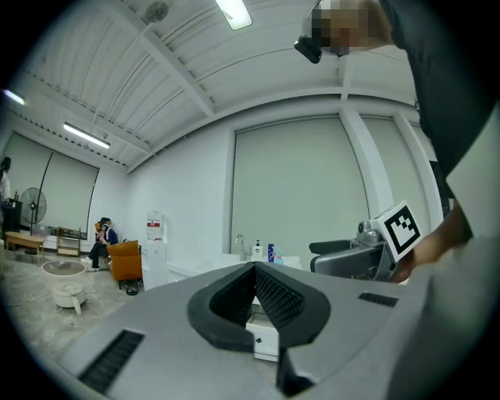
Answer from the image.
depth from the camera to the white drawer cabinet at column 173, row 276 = 70.8 cm
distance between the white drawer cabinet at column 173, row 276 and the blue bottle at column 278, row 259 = 79.8 cm
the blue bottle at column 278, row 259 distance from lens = 67.1 cm
